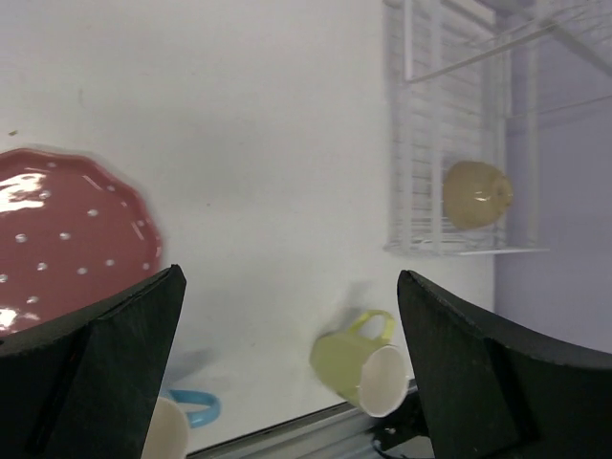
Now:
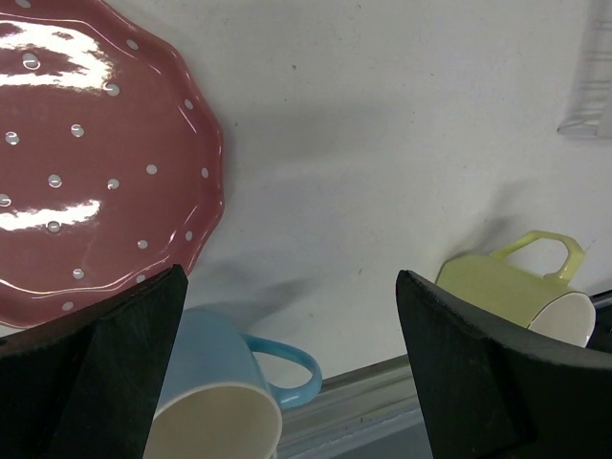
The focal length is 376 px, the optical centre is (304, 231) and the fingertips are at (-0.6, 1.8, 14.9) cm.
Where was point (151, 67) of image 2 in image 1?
[120, 201]
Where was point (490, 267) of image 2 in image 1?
[344, 337]
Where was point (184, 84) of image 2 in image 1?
[140, 212]
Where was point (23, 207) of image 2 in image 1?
[14, 283]
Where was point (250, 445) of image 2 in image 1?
out of view
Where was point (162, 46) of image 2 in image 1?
[129, 190]
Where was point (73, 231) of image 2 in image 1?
[45, 303]
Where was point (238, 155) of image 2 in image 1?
[170, 253]
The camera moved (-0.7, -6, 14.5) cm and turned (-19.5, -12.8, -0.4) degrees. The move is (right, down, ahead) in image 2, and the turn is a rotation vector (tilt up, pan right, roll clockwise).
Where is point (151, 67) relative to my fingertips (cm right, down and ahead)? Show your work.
Same point in image 1: (120, 201)
Lens distortion: small
Without the rotation = (120, 201) rotated by (19.5, 12.8, 0.4) degrees = (206, 70)
Shift in x = 206 - 151 = 55 px
Pixels from centre = 206 - 304 = -98 px
Depth = (focal length × move right - pixels from centre × move ahead) / shift = (376 × (-0.7) - (-98) × 14.5) / 55 = (-263.2 - (-1421)) / 55 = 1157.8 / 55 = 21.1 cm
Right of the camera = (x - centre x) × depth / focal length = (151 - 304) × 21.1 / 376 = -8.6 cm
Down from the camera = (y - centre y) × depth / focal length = (67 - 231) × 21.1 / 376 = -9.2 cm
Offset = (right, down, depth) - fingertips = (-8.6, -9.2, 21.1) - (-0.6, 1.8, 14.9) = (-8.0, -11.0, 6.2) cm
Would closing now pinch that exact spot? no
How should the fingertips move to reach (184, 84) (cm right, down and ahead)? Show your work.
Same point in image 1: (140, 212)
Lens distortion: small
Without the rotation = (140, 212) rotated by (19.5, 12.8, 0.4) degrees = (225, 81)
Shift in x = 225 - 184 = 41 px
Pixels from centre = 225 - 304 = -79 px
Depth = (focal length × move right - pixels from centre × move ahead) / shift = (376 × (-0.7) - (-79) × 14.5) / 41 = (-263.2 - (-1145.5)) / 41 = 882.3 / 41 = 21.5 cm
Right of the camera ≈ -7.0 cm
Down from the camera ≈ -8.6 cm
Offset = (right, down, depth) - fingertips = (-7.0, -8.6, 21.5) - (-0.6, 1.8, 14.9) = (-6.4, -10.4, 6.6) cm
Would closing now pinch that exact spot? no
